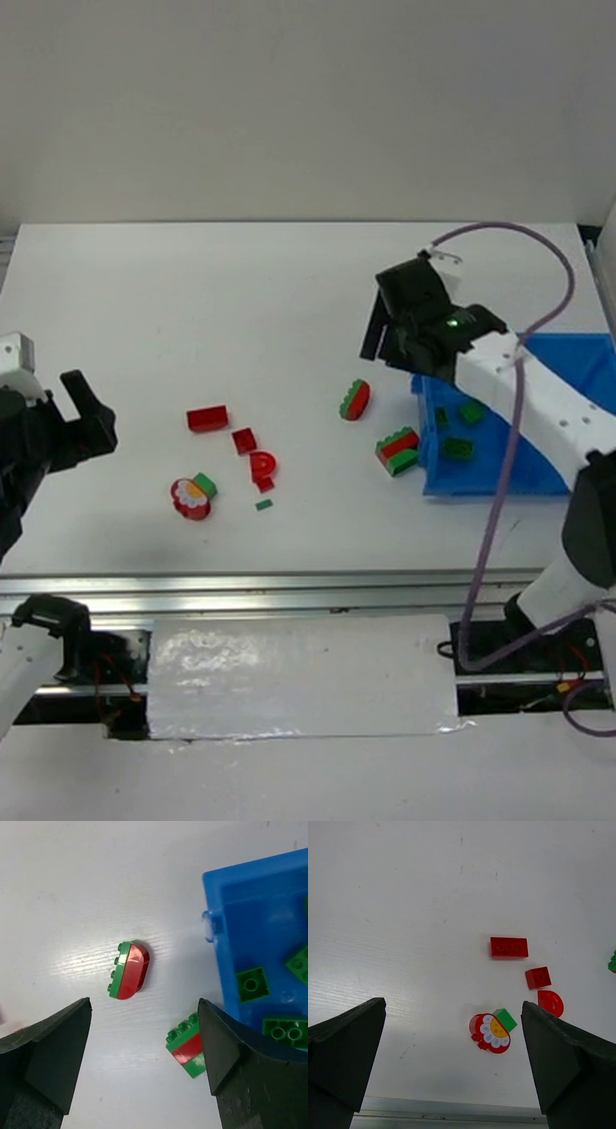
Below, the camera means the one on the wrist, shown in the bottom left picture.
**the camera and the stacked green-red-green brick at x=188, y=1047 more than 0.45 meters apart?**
No

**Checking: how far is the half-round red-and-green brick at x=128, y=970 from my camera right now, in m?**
0.272

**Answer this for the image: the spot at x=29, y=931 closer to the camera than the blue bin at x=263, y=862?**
No

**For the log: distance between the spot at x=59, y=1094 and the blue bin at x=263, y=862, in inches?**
6.9

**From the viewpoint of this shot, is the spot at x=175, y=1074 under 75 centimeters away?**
Yes

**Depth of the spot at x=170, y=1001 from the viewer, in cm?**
30.1

